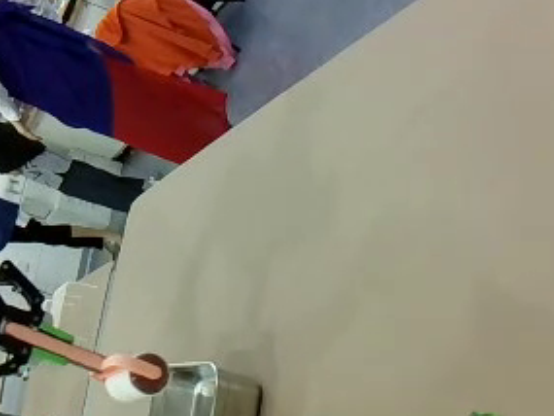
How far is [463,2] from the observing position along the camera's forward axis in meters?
0.59

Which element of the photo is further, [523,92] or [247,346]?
[247,346]

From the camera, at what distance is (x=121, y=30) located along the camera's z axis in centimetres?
346.0

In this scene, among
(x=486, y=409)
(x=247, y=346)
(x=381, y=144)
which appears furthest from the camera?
(x=247, y=346)

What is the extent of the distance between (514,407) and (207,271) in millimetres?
563

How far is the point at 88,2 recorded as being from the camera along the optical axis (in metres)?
4.29

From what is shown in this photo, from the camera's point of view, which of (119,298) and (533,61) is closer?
(533,61)

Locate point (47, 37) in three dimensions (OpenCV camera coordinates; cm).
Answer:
(-81.6, -61.5, 238.0)

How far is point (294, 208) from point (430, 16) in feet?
0.82

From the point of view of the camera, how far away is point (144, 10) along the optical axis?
348.3 centimetres

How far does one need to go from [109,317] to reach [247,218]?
1.729ft

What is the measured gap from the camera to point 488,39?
544mm

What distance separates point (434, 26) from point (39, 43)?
2.04 metres

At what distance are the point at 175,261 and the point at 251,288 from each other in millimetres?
274

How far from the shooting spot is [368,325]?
1.885 ft

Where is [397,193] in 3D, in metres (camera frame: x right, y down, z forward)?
(0.103, -0.013, 0.595)

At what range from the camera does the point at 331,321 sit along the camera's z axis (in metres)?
0.62

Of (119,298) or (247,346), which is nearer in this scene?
(247,346)

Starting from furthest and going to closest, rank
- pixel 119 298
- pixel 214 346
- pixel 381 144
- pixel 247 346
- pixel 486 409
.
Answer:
pixel 119 298 → pixel 214 346 → pixel 247 346 → pixel 381 144 → pixel 486 409

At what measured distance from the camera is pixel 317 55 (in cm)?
284.0

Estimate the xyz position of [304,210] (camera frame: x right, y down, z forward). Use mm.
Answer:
(28, 3, 729)

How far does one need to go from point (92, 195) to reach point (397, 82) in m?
3.62

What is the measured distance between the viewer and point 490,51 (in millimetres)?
536
